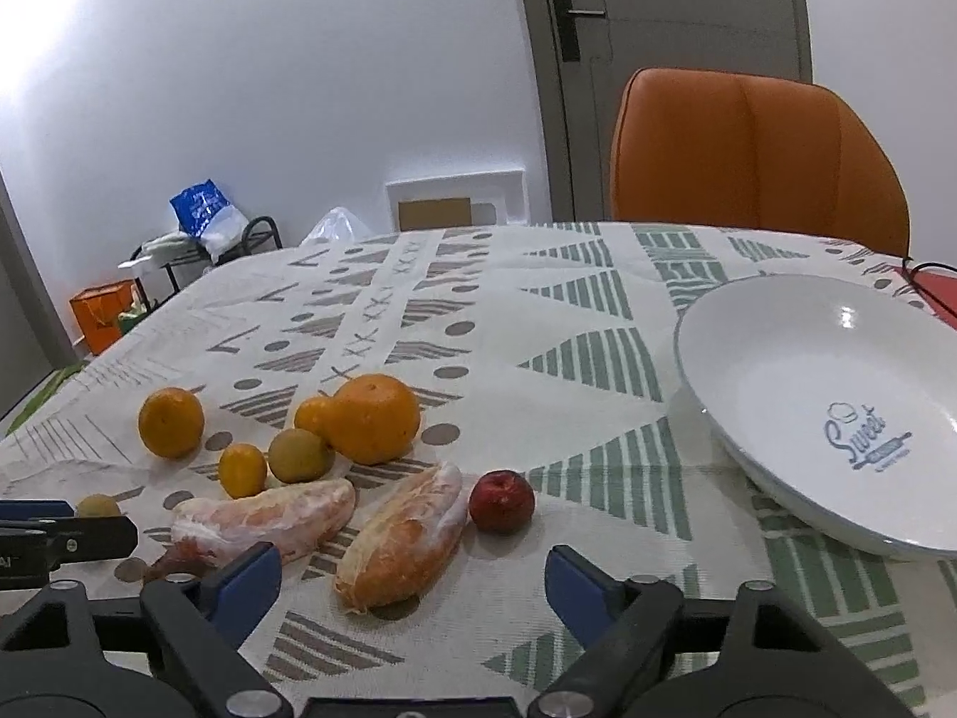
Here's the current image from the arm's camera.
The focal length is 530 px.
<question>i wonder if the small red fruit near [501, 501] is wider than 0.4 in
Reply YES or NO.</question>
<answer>YES</answer>
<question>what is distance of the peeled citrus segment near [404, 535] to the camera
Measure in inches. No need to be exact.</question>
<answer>Somewhere near 7 in.</answer>
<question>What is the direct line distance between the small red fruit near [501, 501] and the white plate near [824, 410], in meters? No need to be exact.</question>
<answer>The distance is about 0.18 m.</answer>
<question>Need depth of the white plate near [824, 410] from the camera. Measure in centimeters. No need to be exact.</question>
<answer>I'd estimate 21 cm.</answer>
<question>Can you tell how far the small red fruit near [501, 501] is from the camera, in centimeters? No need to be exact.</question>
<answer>Approximately 20 cm.</answer>
